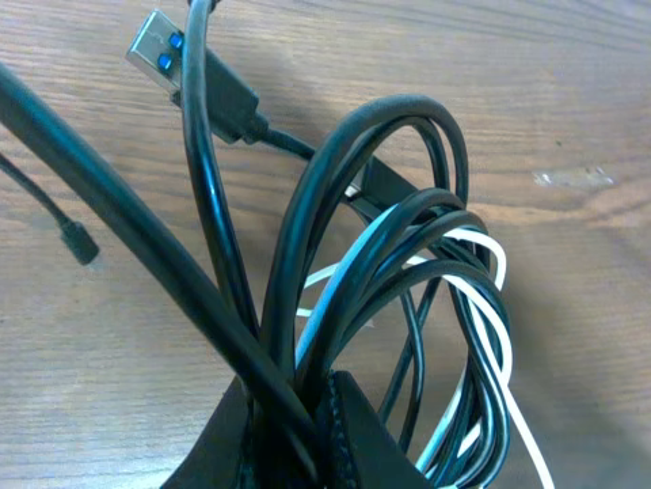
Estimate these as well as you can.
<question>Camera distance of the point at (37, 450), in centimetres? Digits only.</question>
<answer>23.3</answer>
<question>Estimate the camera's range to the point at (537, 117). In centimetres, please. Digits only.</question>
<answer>40.9</answer>
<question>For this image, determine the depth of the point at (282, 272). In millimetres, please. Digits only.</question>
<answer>78</answer>
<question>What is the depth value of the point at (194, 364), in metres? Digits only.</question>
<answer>0.269</answer>
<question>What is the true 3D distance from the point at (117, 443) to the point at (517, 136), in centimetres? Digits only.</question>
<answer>38.7</answer>
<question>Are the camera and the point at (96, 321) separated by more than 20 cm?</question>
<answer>yes</answer>
